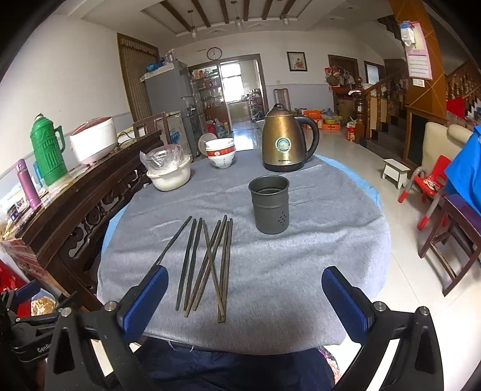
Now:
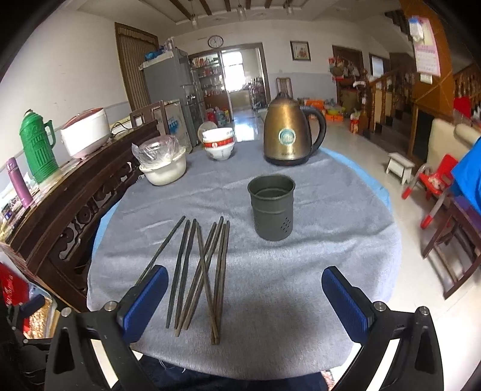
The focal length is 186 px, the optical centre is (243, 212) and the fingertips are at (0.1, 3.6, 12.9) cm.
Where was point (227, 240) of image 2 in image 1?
[230, 234]
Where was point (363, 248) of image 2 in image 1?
[353, 238]
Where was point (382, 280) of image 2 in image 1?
[372, 265]
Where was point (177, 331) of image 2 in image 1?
[186, 312]
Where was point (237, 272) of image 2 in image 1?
[240, 260]
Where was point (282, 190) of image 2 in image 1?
[278, 189]
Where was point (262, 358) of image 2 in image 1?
[265, 334]
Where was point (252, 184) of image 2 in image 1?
[252, 184]
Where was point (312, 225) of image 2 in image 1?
[306, 220]
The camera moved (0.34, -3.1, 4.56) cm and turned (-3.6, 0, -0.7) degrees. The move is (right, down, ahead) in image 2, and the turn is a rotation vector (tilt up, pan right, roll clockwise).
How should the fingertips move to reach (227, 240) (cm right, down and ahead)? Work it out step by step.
In image 1: (230, 234)
Lens distortion: small
With the camera's turn undone = (230, 234) rotated by (3.6, 0, 0.7) degrees = (230, 222)
Shift in y = 222 - 240 = -18 px
Pixels from centre = 222 - 212 = 10 px
Depth = (focal length * move down - pixels from centre * move ahead) / shift = (186 * (-3.1) - 10 * 4.56) / (-18) = (-576.6 - 45.6) / (-18) = -622.2 / (-18) = 34.6 cm
Right of the camera = (x - centre x) * depth / focal length = (227 - 243) * 34.6 / 186 = -3.0 cm
Down from the camera = (y - centre y) * depth / focal length = (240 - 212) * 34.6 / 186 = 5.2 cm
From the fingertips = (right, down, depth) - fingertips = (-3.0, 5.2, 34.6) - (0.1, 3.6, 12.9) = (-3.1, 1.6, 21.7) cm
Between the fingers? no
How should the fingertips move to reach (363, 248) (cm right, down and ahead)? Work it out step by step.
In image 1: (353, 238)
Lens distortion: too large to triangulate
Depth by eye: about 27.5 cm
Right of the camera: about 21.4 cm
Down from the camera: about 6.4 cm
From the fingertips = (right, down, depth) - fingertips = (21.4, 6.4, 27.5) - (0.1, 3.6, 12.9) = (21.3, 2.8, 14.6) cm
Between the fingers? no
